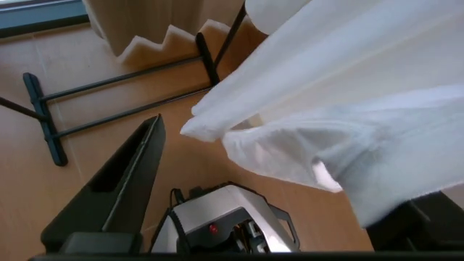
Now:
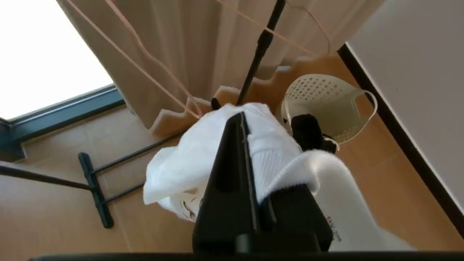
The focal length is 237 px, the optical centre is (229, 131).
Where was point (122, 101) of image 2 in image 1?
[86, 16]
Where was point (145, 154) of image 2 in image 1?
[110, 87]
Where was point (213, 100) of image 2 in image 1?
[198, 35]
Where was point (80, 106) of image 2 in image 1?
[27, 12]
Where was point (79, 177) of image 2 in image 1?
[24, 103]
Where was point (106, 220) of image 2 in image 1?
[59, 157]
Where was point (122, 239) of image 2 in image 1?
[77, 179]
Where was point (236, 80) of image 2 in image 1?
[228, 14]
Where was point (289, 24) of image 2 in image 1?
out of view
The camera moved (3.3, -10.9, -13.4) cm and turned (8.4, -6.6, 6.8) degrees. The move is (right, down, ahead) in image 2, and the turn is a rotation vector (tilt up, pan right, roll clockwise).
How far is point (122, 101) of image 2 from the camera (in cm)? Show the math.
Same point in image 1: (86, 16)
Lens distortion: small
With the camera's turn undone = (86, 16) rotated by (-8.4, 6.6, -6.8) degrees = (118, 76)
Parallax in y = 76 − 101 = -25 px
Pixels from centre = 76 − 131 = -55 px
Depth = (focal length × move down − pixels from centre × move ahead) / parallax = (237 × (-10.9) − (-55) × (-13.4)) / (-25) = (-2583.3 − 737) / (-25) = -3320.3 / (-25) = 132.8 cm
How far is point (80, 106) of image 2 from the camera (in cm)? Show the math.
Same point in image 1: (27, 12)
Lens distortion: small
With the camera's turn undone = (27, 12) rotated by (-8.4, 6.6, -6.8) degrees = (70, 80)
Parallax in y = 80 − 106 = -26 px
Pixels from centre = 80 − 131 = -51 px
Depth = (focal length × move down − pixels from centre × move ahead) / parallax = (237 × (-10.9) − (-51) × (-13.4)) / (-26) = (-2583.3 − 683.4) / (-26) = -3266.7 / (-26) = 125.6 cm
